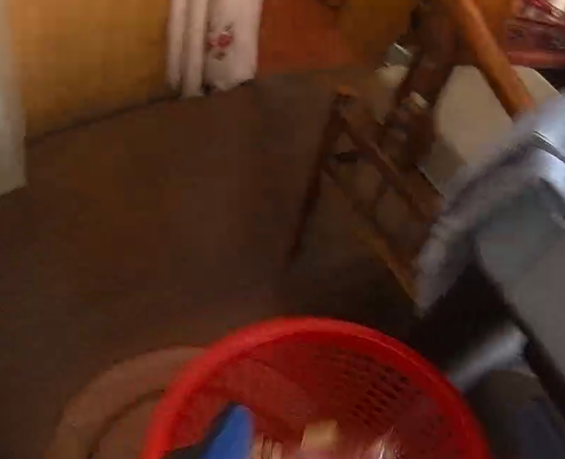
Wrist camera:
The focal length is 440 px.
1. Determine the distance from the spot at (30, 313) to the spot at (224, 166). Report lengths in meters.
0.634
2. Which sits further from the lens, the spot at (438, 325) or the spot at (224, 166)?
spot at (224, 166)
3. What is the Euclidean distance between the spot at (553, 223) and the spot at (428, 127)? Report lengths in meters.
0.410
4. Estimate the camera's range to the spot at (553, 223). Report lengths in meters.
0.160
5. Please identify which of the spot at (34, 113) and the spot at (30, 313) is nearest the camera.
spot at (30, 313)
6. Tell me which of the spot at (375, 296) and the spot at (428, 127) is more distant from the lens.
spot at (375, 296)
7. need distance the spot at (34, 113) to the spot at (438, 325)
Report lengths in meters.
1.422
